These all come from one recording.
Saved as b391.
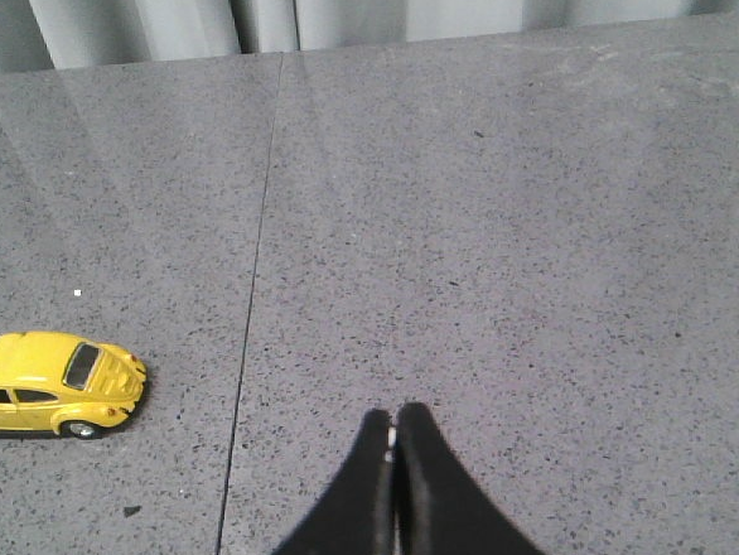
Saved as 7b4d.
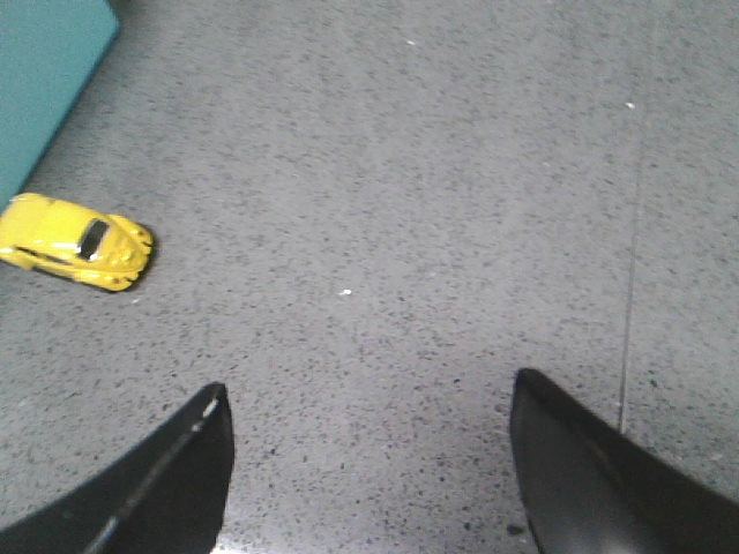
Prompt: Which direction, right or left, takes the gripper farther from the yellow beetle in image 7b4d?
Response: right

